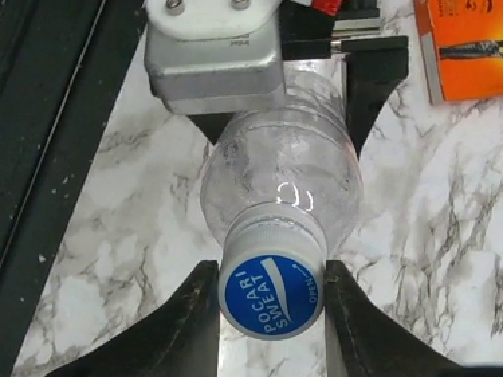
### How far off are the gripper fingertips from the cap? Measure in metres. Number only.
0.021

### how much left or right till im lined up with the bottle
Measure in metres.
right by 0.010

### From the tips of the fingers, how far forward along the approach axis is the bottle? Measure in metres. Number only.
0.041

